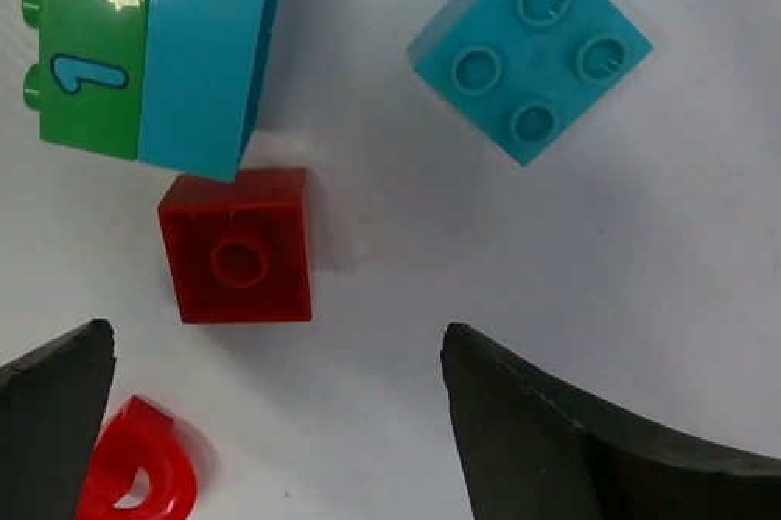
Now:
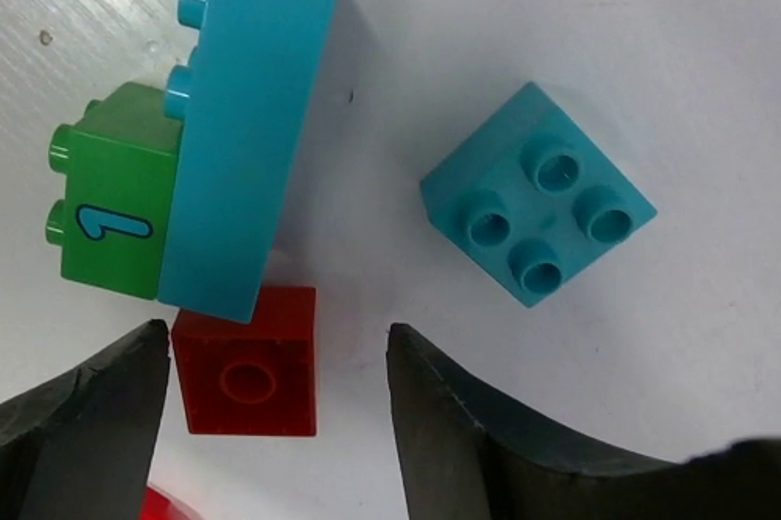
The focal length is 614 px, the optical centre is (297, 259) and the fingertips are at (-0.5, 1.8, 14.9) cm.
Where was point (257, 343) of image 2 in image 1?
[244, 215]
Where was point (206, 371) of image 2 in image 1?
[195, 251]
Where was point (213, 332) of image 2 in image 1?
[199, 204]
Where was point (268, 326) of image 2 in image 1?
[252, 188]
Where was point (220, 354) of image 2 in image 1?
[208, 229]
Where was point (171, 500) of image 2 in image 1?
[174, 419]
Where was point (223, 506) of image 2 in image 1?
[227, 421]
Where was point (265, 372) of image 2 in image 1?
[255, 251]
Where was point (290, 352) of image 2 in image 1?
[279, 226]
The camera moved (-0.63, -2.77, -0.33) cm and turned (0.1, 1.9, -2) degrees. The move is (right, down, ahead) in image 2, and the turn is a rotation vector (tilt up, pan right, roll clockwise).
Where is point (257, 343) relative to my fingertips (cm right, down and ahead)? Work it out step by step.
Match in image 1: (244, 215)
Lens distortion: small
Corrected for the turn = (244, 215) rotated by (-0.1, -1.9, 2) degrees = (225, 214)
Parallax in y = 214 − 343 = -129 px
Pixels from centre = 214 − 259 = -45 px
Depth = (focal length × move down − pixels from centre × move ahead) ÷ parallax = (614 × (-2.77) − (-45) × (-0.33)) ÷ (-129) = (-1700.78 − 14.85) ÷ (-129) = -1715.63 ÷ (-129) = 13.3 cm
Right of the camera = (x − centre x) × depth ÷ focal length = (257 − 297) × 13.3 ÷ 614 = -0.9 cm
Down from the camera = (y − centre y) × depth ÷ focal length = (343 − 259) × 13.3 ÷ 614 = 1.8 cm
From the fingertips = (right, down, depth) − fingertips = (-0.9, 1.8, 13.3) − (-0.5, 1.8, 14.9) = (-0.4, 0.0, -1.6) cm
If I closed now, would that point be between the fingertips? maybe
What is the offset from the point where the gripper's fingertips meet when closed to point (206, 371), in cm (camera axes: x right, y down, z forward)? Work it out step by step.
Match in image 1: (195, 251)
Lens distortion: small
Corrected for the turn = (195, 251) rotated by (-0.1, -1.9, 2) degrees = (174, 248)
Parallax in y = 248 − 371 = -123 px
Pixels from centre = 248 − 259 = -11 px
Depth = (focal length × move down − pixels from centre × move ahead) ÷ parallax = (614 × (-2.77) − (-11) × (-0.33)) ÷ (-123) = (-1700.78 − 3.63) ÷ (-123) = -1704.41 ÷ (-123) = 13.9 cm
Right of the camera = (x − centre x) × depth ÷ focal length = (206 − 297) × 13.9 ÷ 614 = -2.1 cm
Down from the camera = (y − centre y) × depth ÷ focal length = (371 − 259) × 13.9 ÷ 614 = 2.5 cm
From the fingertips = (right, down, depth) − fingertips = (-2.1, 2.5, 13.9) − (-0.5, 1.8, 14.9) = (-1.6, 0.7, -1.0) cm
If I closed now, would that point be between the fingertips? yes
